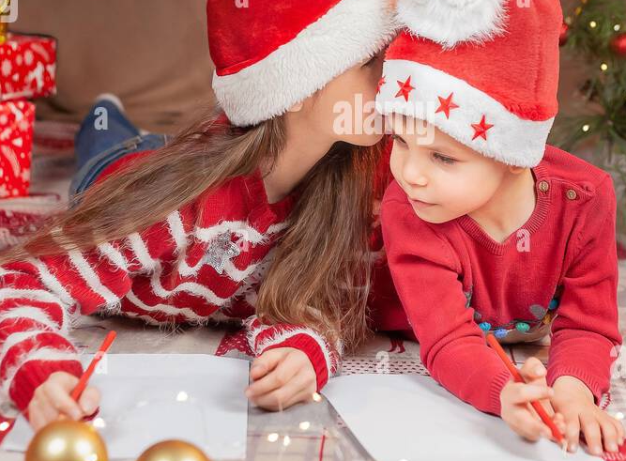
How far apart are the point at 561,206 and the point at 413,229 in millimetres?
197

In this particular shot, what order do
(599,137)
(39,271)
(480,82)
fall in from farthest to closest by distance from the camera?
1. (599,137)
2. (39,271)
3. (480,82)

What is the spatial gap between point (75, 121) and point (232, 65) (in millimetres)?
1727

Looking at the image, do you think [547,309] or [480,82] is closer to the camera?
[480,82]

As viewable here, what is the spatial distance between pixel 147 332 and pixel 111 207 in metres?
0.25

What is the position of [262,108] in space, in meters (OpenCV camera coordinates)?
(-0.07, -0.16, 1.47)

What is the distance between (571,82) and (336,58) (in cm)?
167

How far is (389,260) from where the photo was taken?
1466mm

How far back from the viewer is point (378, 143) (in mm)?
1610

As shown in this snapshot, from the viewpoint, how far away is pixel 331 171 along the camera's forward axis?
1588mm

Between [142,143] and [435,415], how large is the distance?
89 centimetres

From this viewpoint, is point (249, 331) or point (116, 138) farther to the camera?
point (116, 138)

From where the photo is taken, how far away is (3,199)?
2370mm

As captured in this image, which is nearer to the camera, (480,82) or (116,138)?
(480,82)

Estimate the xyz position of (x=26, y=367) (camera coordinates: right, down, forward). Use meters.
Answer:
(-0.33, 0.16, 1.34)

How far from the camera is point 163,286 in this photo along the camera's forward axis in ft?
5.28

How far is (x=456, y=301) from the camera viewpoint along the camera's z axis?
1.42m

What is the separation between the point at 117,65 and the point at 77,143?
0.66 meters

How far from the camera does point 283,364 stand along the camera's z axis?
1407 mm

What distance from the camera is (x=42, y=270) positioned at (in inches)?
58.9

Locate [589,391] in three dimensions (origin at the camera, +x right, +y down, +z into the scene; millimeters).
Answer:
(337, 197, 1356)

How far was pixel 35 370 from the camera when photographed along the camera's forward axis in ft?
4.38

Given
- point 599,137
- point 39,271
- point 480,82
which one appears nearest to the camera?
point 480,82
